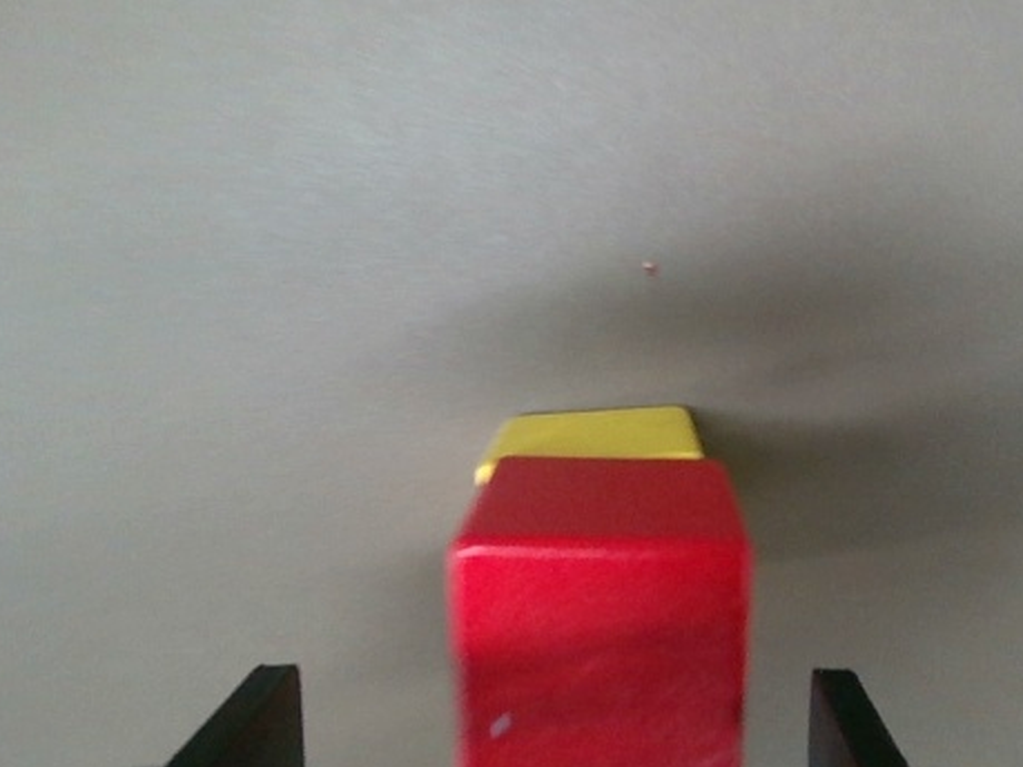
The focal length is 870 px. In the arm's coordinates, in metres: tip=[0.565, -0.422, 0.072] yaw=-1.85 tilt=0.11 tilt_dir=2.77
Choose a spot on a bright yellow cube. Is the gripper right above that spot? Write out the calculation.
Bright yellow cube: pixel (596, 431)
Going straight down, the gripper lands at: (559, 688)
Error right in the image ≈ 0.006 m
Error up in the image ≈ 0.031 m
Image right, in the arm's axes = (cos(yaw), sin(yaw)) = (cos(-1.85), sin(-1.85)) = (-0.276, -0.961)
Image up, in the arm's axes = (-sin(yaw), cos(yaw)) = (0.961, -0.276)
Move = error right × image right + error up × image up = 0.006 × (-0.276, -0.961) + 0.031 × (0.961, -0.276) = (0.028, -0.014) m
New position = tip + move = (0.565, -0.422) + (0.028, -0.014) = (0.593, -0.436) m
Length of the move = √(0.028² + (-0.014)²) = 0.031 m
Lined up (within 0.02 m)? 0.031 ≥ 0.02, so no
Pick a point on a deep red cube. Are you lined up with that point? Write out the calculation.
Deep red cube: pixel (602, 654)
Going straight down, the gripper lands at: (559, 688)
Error right in the image ≈ 0.009 m
Error up in the image ≈ 0.016 m
Image right, in the arm's axes = (cos(yaw), sin(yaw)) = (cos(-1.85), sin(-1.85)) = (-0.276, -0.961)
Image up, in the arm's axes = (-sin(yaw), cos(yaw)) = (0.961, -0.276)
Move = error right × image right + error up × image up = 0.009 × (-0.276, -0.961) + 0.016 × (0.961, -0.276) = (0.013, -0.013) m
New position = tip + move = (0.565, -0.422) + (0.013, -0.013) = (0.578, -0.435) m
Length of the move = √(0.013² + (-0.013)²) = 0.018 m
Lined up (within 0.02 m)? 0.018 < 0.02, so yes
